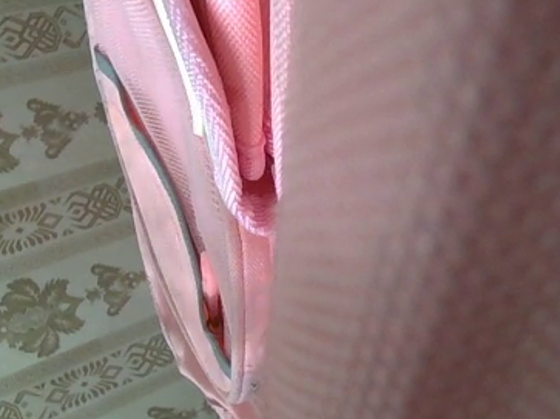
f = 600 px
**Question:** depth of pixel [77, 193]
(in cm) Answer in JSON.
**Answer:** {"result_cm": 51.2}

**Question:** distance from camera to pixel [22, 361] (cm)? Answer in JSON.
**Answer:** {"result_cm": 50.3}

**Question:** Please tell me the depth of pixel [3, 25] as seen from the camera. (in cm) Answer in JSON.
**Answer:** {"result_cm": 48.6}

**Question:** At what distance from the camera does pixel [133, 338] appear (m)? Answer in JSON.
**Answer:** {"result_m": 0.537}

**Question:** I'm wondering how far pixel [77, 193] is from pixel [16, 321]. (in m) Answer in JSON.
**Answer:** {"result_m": 0.114}

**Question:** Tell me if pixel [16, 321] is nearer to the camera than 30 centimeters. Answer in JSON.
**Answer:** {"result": false}

